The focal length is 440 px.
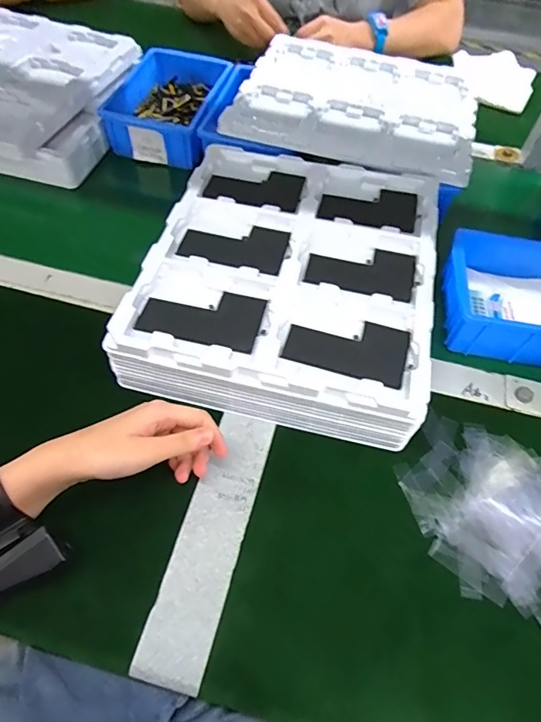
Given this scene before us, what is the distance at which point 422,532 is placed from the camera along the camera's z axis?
1.201 ft

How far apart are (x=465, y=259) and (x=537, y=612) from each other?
335 mm

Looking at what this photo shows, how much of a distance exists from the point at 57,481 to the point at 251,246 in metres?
0.29

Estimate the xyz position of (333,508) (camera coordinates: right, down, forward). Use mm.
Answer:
(54, 126, 376)

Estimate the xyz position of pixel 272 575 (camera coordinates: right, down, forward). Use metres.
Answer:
(0.001, 0.170, 0.344)

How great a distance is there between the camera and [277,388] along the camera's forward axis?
370 mm

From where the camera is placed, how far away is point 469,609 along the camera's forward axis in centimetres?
33.7

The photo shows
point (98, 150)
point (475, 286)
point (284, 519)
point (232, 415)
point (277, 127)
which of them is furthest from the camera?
point (98, 150)

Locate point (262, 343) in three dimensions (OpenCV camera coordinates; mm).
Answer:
(-7, -15, 391)

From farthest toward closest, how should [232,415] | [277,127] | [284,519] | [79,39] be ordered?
[79,39], [277,127], [232,415], [284,519]

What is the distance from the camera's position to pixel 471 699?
30.8 cm

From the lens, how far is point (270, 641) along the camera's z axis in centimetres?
32.1

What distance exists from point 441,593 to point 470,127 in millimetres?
562

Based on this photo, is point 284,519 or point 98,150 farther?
point 98,150

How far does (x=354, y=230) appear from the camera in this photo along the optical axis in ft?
1.58

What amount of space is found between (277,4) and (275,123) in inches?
23.00

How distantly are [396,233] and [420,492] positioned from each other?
0.885 ft

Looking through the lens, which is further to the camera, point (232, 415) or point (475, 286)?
point (475, 286)

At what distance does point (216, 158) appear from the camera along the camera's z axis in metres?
0.55

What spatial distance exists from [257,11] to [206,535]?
83.4 cm

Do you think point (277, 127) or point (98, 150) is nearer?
point (277, 127)

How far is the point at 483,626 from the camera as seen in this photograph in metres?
0.33

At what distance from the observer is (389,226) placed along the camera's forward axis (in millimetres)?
489
